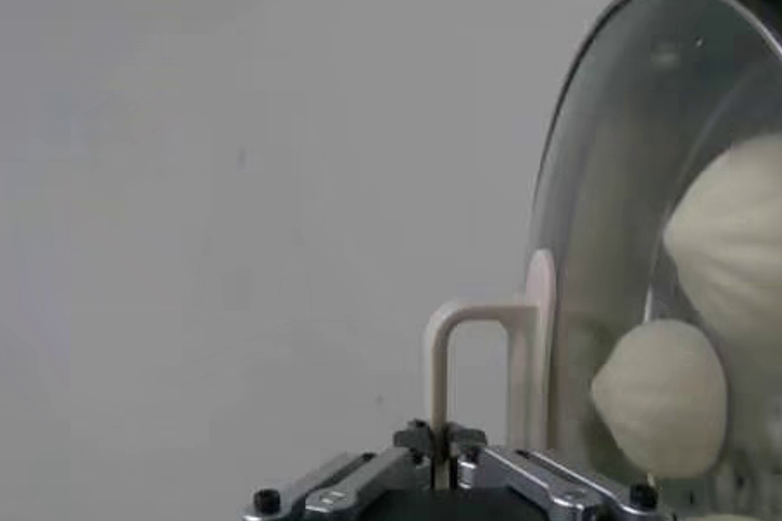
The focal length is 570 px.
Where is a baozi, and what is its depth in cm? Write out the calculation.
Pixel: (656, 389)
Opposite edges: (659, 321), (659, 475)
Size in the image = 475 − 321 = 154 px
Physical size ≈ 7.4 cm
Depth = focal length × physical size ÷ size in the image = 570 × 7.4 ÷ 154 = 27.4 cm
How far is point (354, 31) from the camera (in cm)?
53.3
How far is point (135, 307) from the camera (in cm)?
53.5
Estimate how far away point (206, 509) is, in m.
0.539
